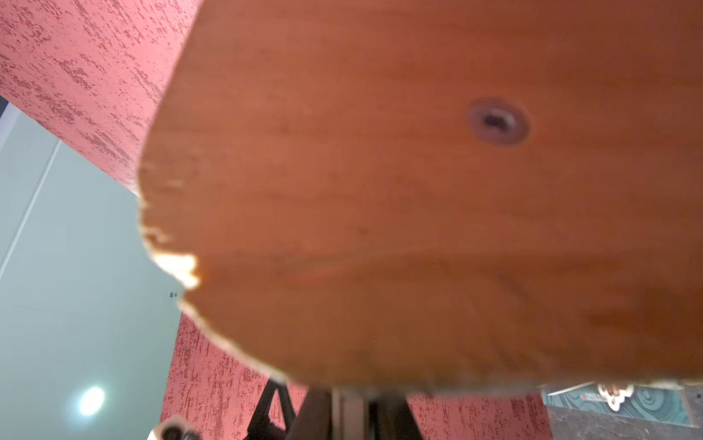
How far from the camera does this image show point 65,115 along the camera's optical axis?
43.4 centimetres

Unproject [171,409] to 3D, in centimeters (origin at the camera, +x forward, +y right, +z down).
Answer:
(75.1, -46.7, 45.7)

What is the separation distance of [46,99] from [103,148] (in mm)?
103

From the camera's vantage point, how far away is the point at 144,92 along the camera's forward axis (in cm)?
39.2

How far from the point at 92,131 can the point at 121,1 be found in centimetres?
26.4

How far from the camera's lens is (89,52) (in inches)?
13.34

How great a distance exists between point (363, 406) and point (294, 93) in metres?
0.073

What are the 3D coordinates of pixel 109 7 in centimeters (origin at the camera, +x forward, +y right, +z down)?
(29.4, -24.9, -20.3)

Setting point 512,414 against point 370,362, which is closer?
point 370,362

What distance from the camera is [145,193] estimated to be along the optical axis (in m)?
0.064

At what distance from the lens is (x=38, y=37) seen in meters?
0.323

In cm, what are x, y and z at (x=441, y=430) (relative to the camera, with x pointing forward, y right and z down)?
(69.8, 21.5, 47.1)

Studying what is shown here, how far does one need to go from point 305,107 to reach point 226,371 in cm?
87.1

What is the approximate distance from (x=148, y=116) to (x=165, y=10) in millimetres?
188

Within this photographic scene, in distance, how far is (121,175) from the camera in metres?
0.579

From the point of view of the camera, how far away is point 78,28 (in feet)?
1.027

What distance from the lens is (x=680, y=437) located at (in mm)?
397

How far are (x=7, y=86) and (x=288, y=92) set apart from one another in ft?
1.875

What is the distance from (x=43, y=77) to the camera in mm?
375
